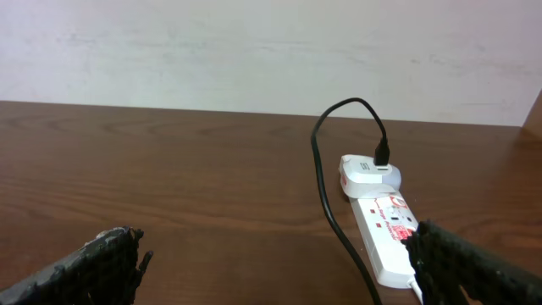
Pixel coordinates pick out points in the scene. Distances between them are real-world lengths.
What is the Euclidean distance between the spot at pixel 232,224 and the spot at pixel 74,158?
30.6cm.
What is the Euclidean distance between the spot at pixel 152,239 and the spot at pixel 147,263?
3.9cm.
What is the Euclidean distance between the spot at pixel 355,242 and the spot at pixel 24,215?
39.7cm.
